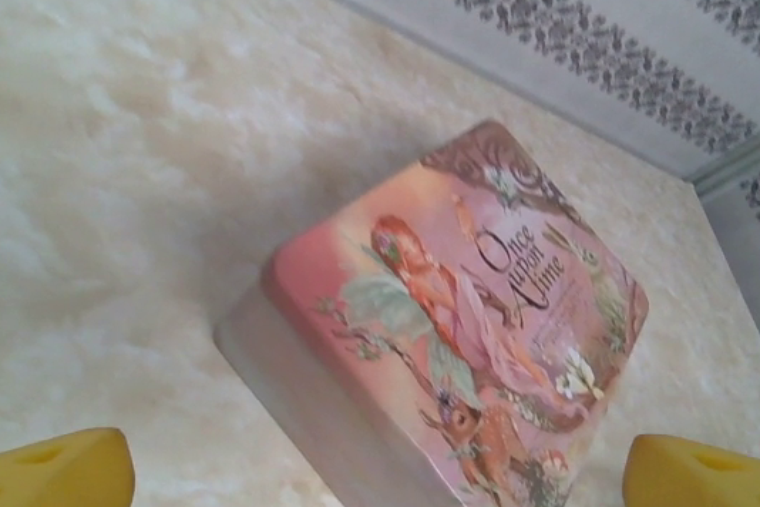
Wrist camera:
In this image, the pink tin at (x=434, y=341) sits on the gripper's right.
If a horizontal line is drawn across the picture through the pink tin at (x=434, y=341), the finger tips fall below it.
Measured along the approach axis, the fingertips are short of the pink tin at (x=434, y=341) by 15 cm.
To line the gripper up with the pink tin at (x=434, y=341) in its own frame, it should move 3 cm right and 8 cm down.
